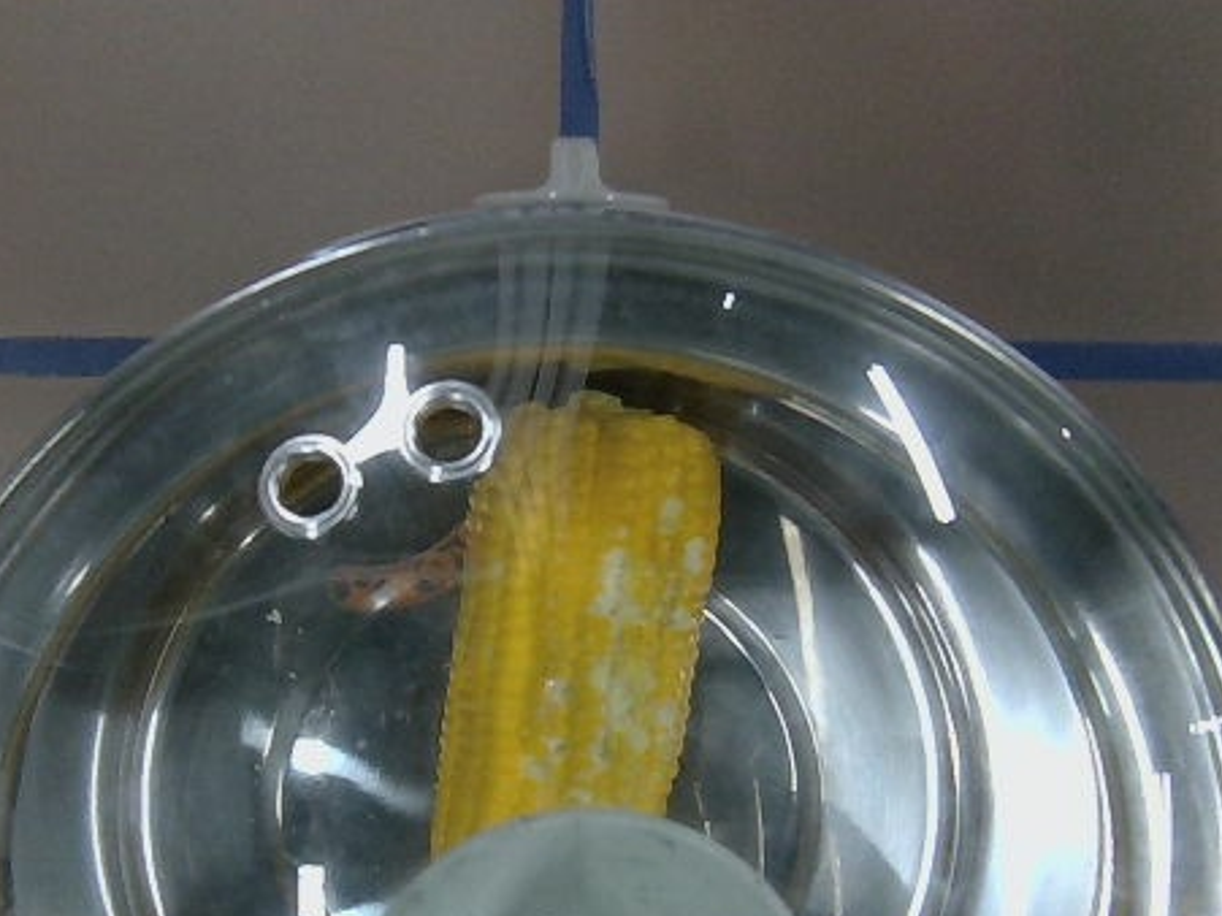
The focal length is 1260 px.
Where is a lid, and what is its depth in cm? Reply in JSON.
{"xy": [922, 684], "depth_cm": 28.5}
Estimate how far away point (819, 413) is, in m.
0.227
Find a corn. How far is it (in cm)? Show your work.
Location: (597, 508)
Edges: (459, 617), (698, 646)
Apparent size = √((698 − 459)² + (646 − 617)²) = 241 px
Physical size ≈ 5.0 cm
Depth = focal length × physical size / apparent size = 1260 × 5.0 / 241 = 26.1 cm
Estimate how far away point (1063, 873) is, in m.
0.252
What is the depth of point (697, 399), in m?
0.240
